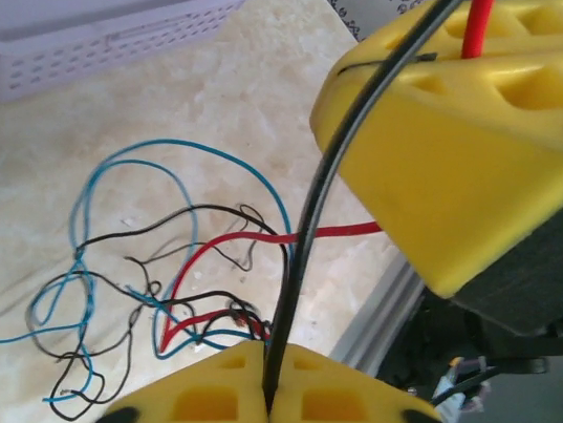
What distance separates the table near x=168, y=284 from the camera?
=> Estimated at 336 millimeters.
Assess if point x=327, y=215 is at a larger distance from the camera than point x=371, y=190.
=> yes
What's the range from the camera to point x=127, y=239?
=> Around 329 millimeters.
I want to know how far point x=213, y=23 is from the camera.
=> 411 millimeters or so.
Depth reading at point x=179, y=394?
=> 69 millimeters from the camera.
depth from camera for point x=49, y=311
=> Maybe 283 millimeters.
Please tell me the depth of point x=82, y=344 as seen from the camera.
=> 287 millimeters or so.
